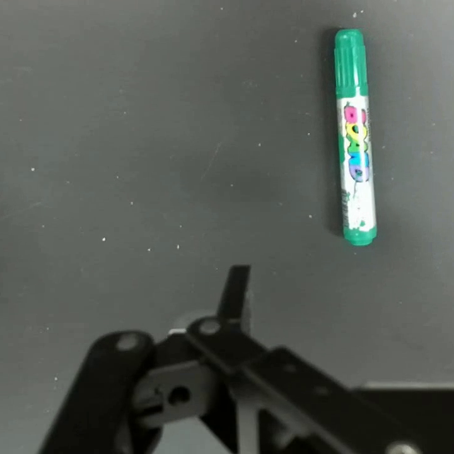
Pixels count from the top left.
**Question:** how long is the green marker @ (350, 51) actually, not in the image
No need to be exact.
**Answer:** Roughly 5 inches.

